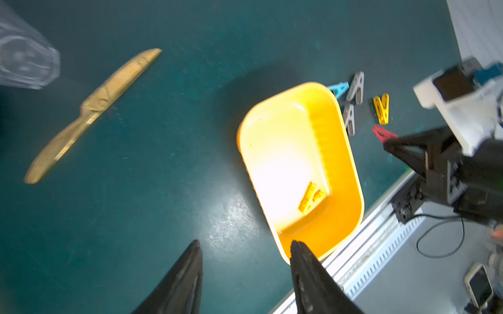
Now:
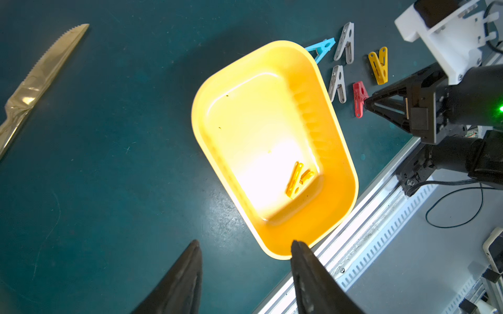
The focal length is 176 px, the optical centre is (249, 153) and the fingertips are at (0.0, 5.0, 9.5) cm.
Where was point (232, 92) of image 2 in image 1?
[265, 116]
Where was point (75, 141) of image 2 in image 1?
[131, 142]
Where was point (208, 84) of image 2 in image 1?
[253, 109]
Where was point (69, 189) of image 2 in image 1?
[116, 184]
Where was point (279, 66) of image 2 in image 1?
[306, 101]
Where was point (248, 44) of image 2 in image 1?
[279, 80]
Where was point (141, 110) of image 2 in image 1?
[189, 122]
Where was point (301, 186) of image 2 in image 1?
[313, 204]
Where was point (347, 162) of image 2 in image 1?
[356, 187]
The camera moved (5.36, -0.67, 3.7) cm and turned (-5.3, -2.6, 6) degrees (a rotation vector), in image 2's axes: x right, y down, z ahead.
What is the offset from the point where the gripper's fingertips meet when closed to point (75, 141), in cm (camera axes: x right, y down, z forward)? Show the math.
Same point in image 1: (131, 142)
Lens distortion: small
Without the rotation = (131, 142) rotated by (5.3, 2.6, -6) degrees = (140, 138)
Shift in x = 140 - 75 = 65 px
Pixels from centre = 140 - 249 = -109 px
Depth = (focal length * move right - pixels from centre * move ahead) / shift = (176 * 5.36 - (-109) * 3.7) / 65 = (943.36 - (-403.3)) / 65 = 1346.66 / 65 = 20.7 cm
Right of the camera = (x - centre x) * depth / focal length = (75 - 249) * 20.7 / 176 = -20.5 cm
Down from the camera = (y - centre y) * depth / focal length = (141 - 153) * 20.7 / 176 = -1.4 cm
Offset = (right, down, depth) - fingertips = (-20.5, -1.4, 20.7) - (0.0, 5.0, 9.5) = (-20.5, -6.4, 11.2) cm
Between the fingers? no
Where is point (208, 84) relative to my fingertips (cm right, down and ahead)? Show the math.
Same point in image 1: (253, 109)
Lens distortion: small
Without the rotation = (253, 109) rotated by (5.3, 2.6, -6) degrees = (256, 91)
Shift in x = 256 - 208 = 48 px
Pixels from centre = 256 - 249 = 7 px
Depth = (focal length * move right - pixels from centre * move ahead) / shift = (176 * 5.36 - 7 * 3.7) / 48 = (943.36 - 25.9) / 48 = 917.46 / 48 = 19.1 cm
Right of the camera ~ -4.5 cm
Down from the camera ~ -7.1 cm
Offset = (right, down, depth) - fingertips = (-4.5, -7.1, 19.1) - (0.0, 5.0, 9.5) = (-4.5, -12.1, 9.6) cm
Between the fingers? no
